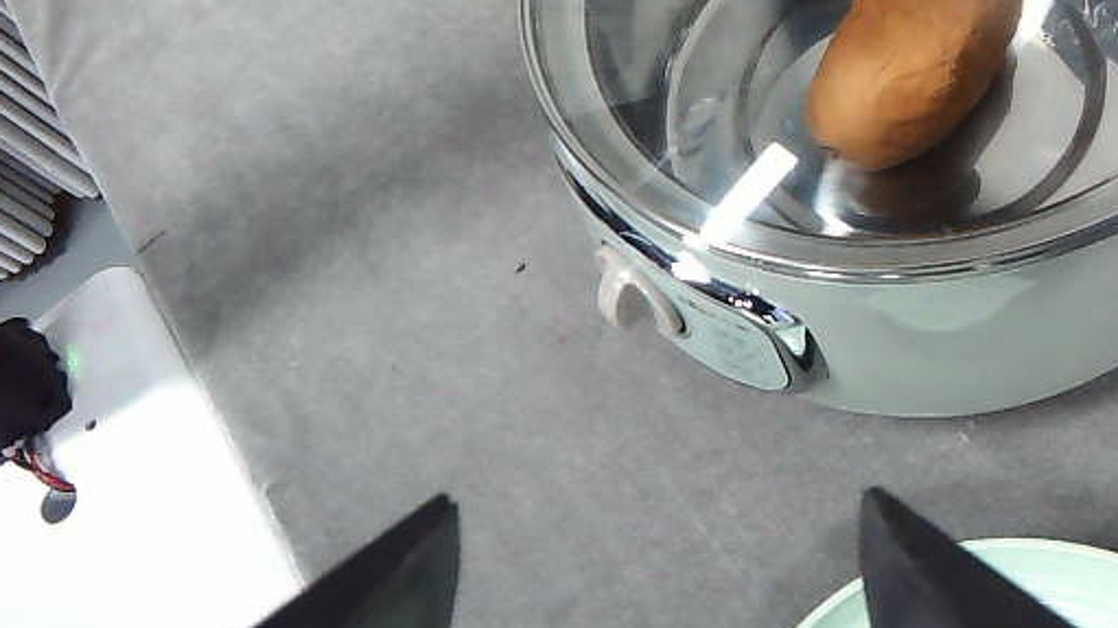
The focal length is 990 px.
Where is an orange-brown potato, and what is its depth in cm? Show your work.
Position in the image: (915, 51)
Opposite edges: (852, 10), (992, 83)
Size in the image = √((992 - 852)² + (83 - 10)²) = 158 px
Physical size ≈ 5.5 cm
Distance = focal length · physical size / size in the image = 990 · 5.5 / 158 = 34.5 cm
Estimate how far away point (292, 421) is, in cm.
44.8
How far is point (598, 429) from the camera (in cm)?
40.6
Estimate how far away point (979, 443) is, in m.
0.36
